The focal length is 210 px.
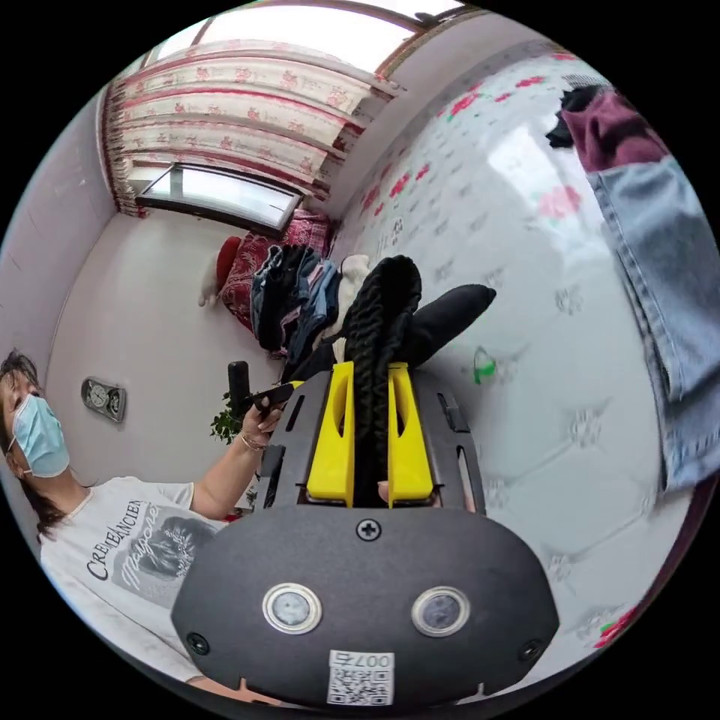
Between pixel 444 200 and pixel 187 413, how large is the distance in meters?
2.300

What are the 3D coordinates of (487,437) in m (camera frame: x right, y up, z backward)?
(0.187, -0.103, -0.269)

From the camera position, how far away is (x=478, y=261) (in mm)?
356

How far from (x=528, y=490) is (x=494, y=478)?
0.053 meters

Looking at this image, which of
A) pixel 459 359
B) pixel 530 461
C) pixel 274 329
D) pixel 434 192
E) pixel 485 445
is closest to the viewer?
pixel 530 461

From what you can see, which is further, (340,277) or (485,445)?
(340,277)

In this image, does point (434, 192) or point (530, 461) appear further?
point (434, 192)

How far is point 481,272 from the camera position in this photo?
34.5 cm

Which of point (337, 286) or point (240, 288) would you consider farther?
point (240, 288)

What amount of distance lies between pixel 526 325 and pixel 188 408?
7.443 feet

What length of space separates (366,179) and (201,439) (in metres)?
2.715

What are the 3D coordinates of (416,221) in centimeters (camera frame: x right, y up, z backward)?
(19.2, 49.7, -60.6)

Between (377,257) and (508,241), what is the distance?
60.5 cm

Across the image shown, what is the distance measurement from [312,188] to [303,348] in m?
1.613

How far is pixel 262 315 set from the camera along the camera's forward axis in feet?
2.688

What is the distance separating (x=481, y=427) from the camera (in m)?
0.282

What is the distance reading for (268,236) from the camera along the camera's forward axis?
1.571 metres

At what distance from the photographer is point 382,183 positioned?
1064mm

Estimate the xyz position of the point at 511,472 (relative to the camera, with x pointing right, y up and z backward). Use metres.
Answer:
(0.202, -0.141, -0.218)

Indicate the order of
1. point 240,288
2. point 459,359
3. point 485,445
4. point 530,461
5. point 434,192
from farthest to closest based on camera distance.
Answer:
point 240,288
point 434,192
point 459,359
point 485,445
point 530,461

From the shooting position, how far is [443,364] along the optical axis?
385 millimetres

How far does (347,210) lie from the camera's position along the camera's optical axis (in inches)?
65.43

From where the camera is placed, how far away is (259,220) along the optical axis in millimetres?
1506
